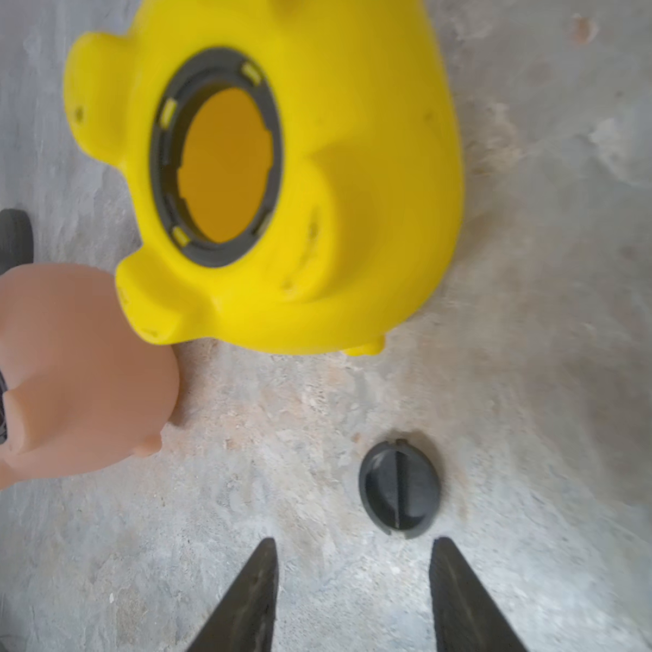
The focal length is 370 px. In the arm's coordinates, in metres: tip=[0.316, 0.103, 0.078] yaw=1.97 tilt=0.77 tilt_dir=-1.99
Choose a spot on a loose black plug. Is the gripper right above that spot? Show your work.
Loose black plug: pixel (399, 489)
Spot straight below the gripper: (445, 489)
Gap right in the picture ≈ -0.018 m
Gap up in the picture ≈ -0.002 m
Picture right, in the arm's axes = (cos(yaw), sin(yaw)) = (cos(1.97), sin(1.97)) = (-0.389, 0.921)
Picture up, in the arm's axes = (-sin(yaw), cos(yaw)) = (-0.921, -0.389)
Move = gap right × picture right + gap up × picture up = -0.018 × (-0.389, 0.921) + (-0.002) × (-0.921, -0.389) = (0.009, -0.016) m
Target = tip + move = (0.316, 0.103) + (0.009, -0.016) = (0.325, 0.087) m
Distance to move = √(0.009² + (-0.016)²) = 0.018 m
Lined up (within 0.02 m)? 0.018 < 0.02, so yes
